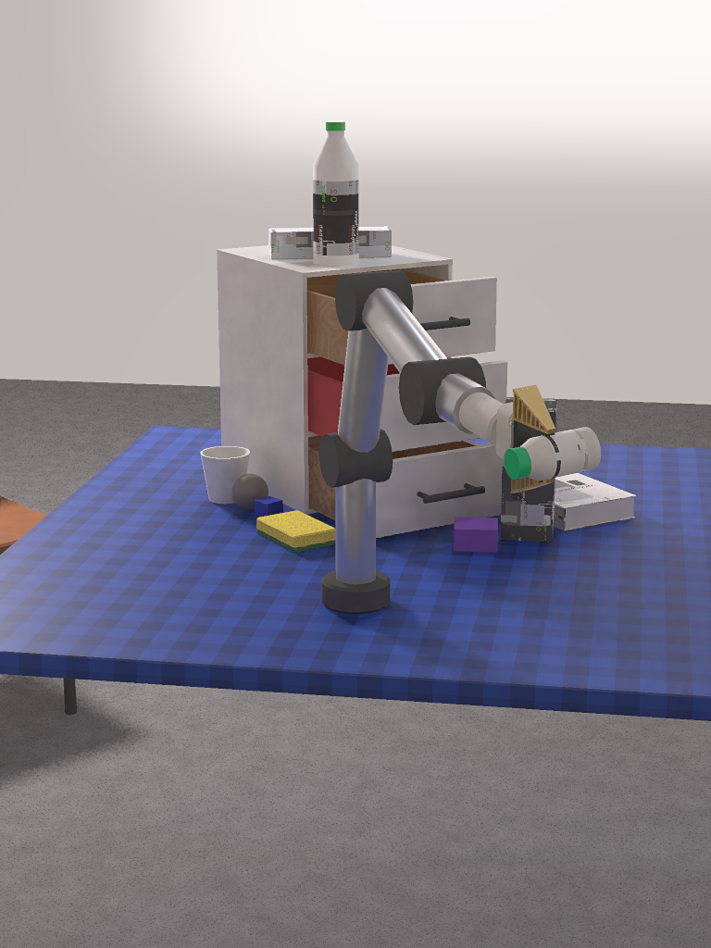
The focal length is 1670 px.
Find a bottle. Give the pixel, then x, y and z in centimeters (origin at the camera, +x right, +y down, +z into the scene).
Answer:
(335,201), at (-3.0, -40.7, 249.9)

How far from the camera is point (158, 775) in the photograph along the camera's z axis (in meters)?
3.653

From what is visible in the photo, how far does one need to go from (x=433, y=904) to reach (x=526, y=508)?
1041 mm

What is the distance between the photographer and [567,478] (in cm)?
262.2

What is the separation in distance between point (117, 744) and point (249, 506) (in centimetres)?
142.1

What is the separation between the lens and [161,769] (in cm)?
367.9

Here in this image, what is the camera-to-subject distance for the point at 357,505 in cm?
211.5

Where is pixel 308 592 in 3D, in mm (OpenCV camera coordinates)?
(-62, 157, 2216)

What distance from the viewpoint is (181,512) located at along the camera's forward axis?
2569 millimetres

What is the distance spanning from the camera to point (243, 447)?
2.646 metres

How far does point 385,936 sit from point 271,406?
104.3cm

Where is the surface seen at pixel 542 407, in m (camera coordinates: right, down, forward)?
(0.183, -0.065, 1.645)

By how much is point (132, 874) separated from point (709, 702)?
1.669 metres

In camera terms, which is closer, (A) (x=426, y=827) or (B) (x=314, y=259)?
(B) (x=314, y=259)

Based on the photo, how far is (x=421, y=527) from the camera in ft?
8.049

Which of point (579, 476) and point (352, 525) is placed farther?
point (579, 476)

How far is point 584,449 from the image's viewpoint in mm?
1629

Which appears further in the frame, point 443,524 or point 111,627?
point 443,524

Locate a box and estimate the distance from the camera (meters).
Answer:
(476, 534), 2.373 meters
